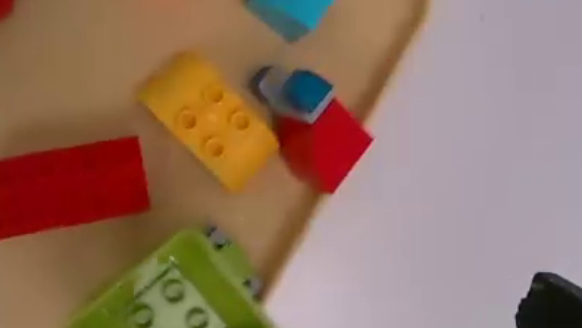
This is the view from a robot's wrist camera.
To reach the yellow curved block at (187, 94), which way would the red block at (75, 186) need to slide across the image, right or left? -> right
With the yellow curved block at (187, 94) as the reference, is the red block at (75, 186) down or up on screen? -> down
